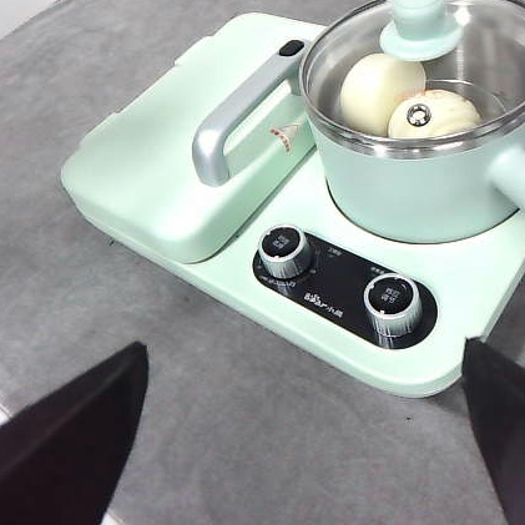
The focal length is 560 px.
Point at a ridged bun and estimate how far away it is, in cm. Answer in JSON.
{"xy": [434, 114], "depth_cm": 35.0}
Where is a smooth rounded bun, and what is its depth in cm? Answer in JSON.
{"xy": [380, 90], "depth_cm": 37.8}
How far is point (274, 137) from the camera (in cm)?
42.4
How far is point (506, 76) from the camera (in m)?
0.368
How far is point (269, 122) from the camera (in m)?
0.423
